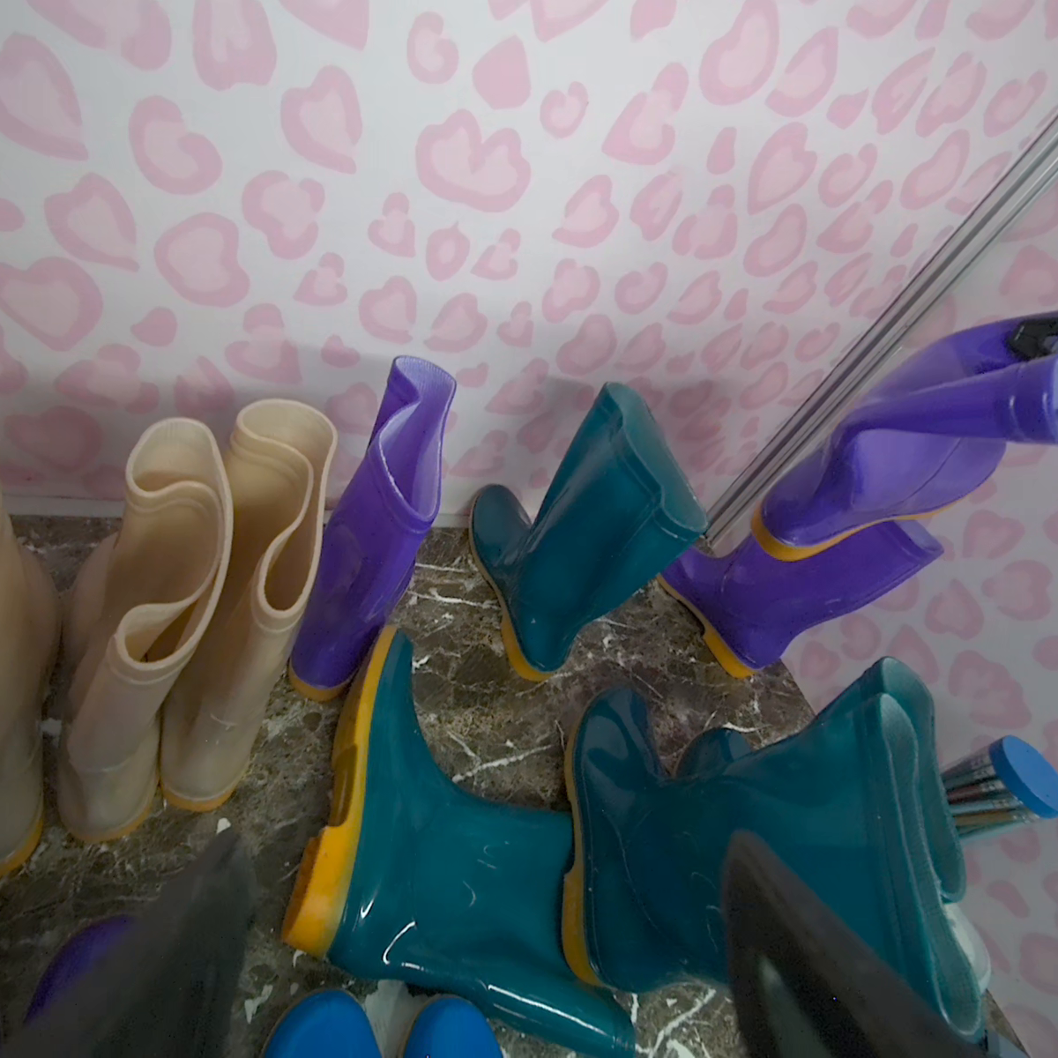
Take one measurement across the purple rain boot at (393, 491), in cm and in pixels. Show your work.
Actual size ≈ 28.5 cm
Endpoints: (310, 697), (442, 370)
Size in the image = sqrt((442 - 310)^2 + (697 - 370)^2) = 353 px
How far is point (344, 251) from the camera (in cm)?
50.4
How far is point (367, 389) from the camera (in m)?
0.610
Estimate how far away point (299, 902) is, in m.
0.393
